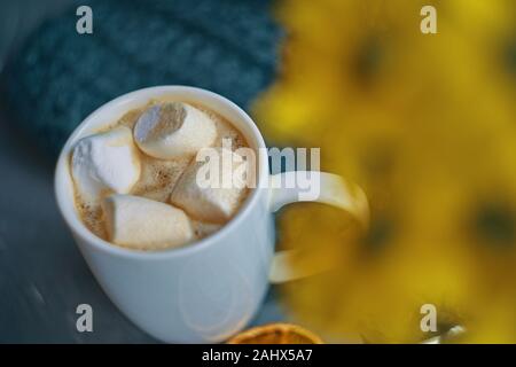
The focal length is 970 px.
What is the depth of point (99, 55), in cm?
53.1
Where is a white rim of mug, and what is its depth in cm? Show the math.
Pixel: (164, 252)
Opposite edges: (56, 200), (265, 147)
Size in the image = √((265 - 56)² + (200 - 147)²) = 216 px
Actual size ≈ 8.2 cm
Distance from the camera = focal length · actual size / size in the image = 970 · 8.2 / 216 = 36.8 cm
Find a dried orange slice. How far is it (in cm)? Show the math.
Pixel: (276, 335)
Opposite edges: (227, 342), (318, 336)
Size in the image = √((318 - 227)² + (342 - 336)²) = 91 px
Actual size ≈ 4.1 cm
Distance from the camera = focal length · actual size / size in the image = 970 · 4.1 / 91 = 43.7 cm
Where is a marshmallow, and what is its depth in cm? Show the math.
Pixel: (145, 223)
Opposite edges: (104, 213), (193, 234)
Size in the image = √((193 - 104)² + (234 - 213)²) = 91 px
Actual size ≈ 3.4 cm
Distance from the camera = focal length · actual size / size in the image = 970 · 3.4 / 91 = 36.2 cm
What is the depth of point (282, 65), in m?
0.527
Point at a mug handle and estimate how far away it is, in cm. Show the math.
Pixel: (326, 196)
Opposite edges: (268, 279), (336, 174)
Size in the image = √((336 - 268)² + (279 - 174)²) = 125 px
Actual size ≈ 5.2 cm
Distance from the camera = focal length · actual size / size in the image = 970 · 5.2 / 125 = 40.4 cm
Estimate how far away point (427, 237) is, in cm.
47.3
